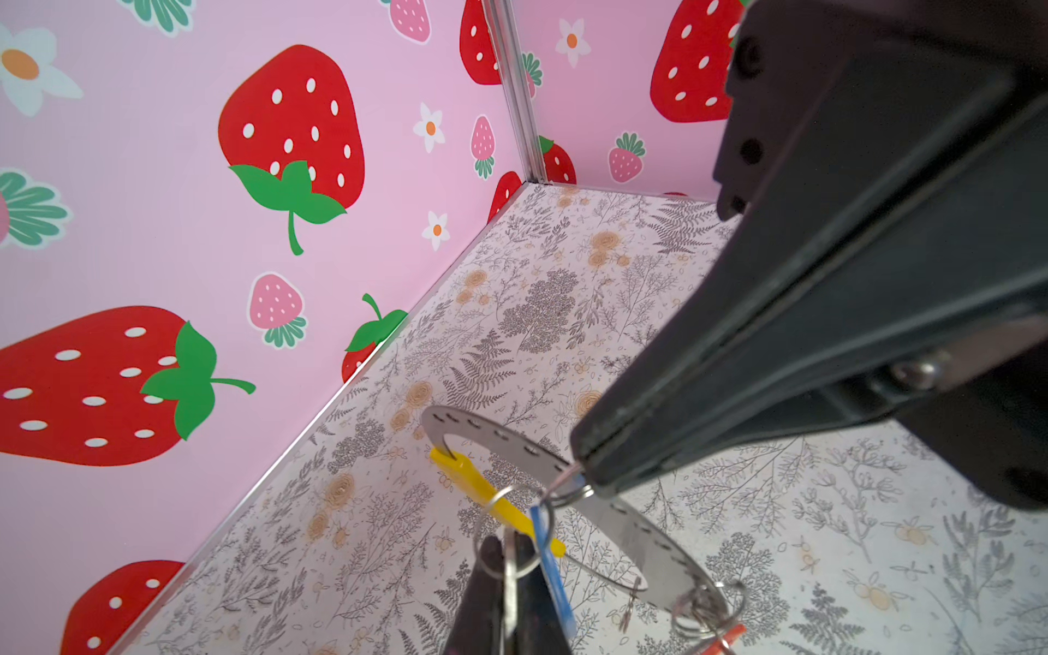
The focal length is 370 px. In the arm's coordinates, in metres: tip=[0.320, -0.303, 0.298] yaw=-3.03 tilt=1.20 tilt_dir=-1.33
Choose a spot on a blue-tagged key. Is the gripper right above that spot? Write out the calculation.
Blue-tagged key: at (551, 567)
Where the gripper would land: (613, 644)
Offset right in the picture ≈ 0.014 m, ignoring height (the point only appears left of the landing spot because of the viewpoint)
Offset up in the picture ≈ -0.005 m, ignoring height (the point only appears above the landing spot because of the viewpoint)
Picture right, in the arm's axes = (cos(yaw), sin(yaw)) = (cos(-3.03), sin(-3.03)) = (-0.994, -0.111)
Picture up, in the arm's axes = (-sin(yaw), cos(yaw)) = (0.111, -0.994)
Move = offset right × picture right + offset up × picture up = 0.014 × (-0.994, -0.111) + (-0.005) × (0.111, -0.994) = (-0.014, 0.003) m
Target = tip + move = (0.320, -0.303) + (-0.014, 0.003) = (0.306, -0.300) m
Distance to move = √((-0.014)² + 0.003²) = 0.014 m
Lined up (within 0.02 m)? 0.014 < 0.02, so yes
